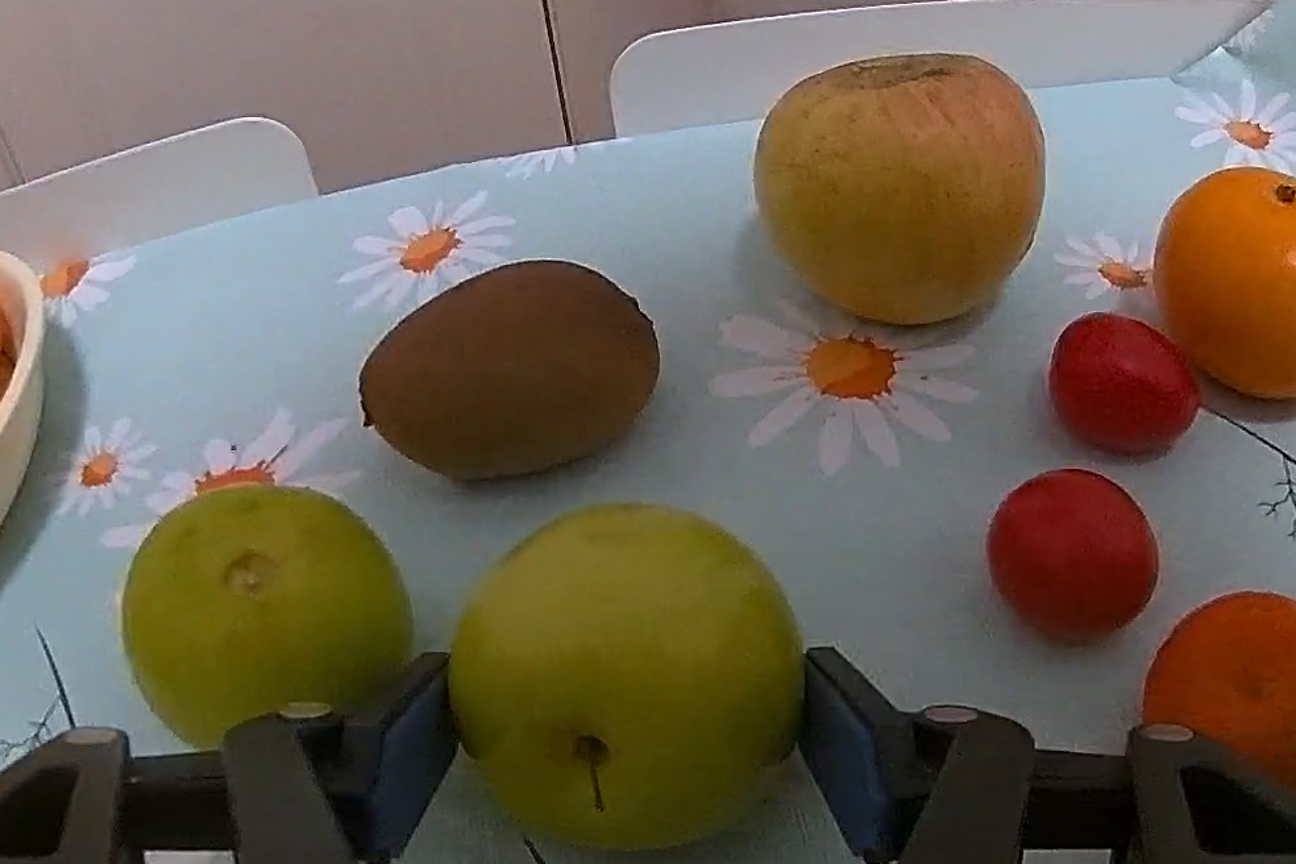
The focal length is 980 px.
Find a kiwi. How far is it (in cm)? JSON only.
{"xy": [526, 365], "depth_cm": 19.8}
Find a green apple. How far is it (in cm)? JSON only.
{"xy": [628, 656], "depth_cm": 12.4}
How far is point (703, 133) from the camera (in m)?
0.31
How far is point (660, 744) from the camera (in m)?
0.12
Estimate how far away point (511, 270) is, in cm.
21.3
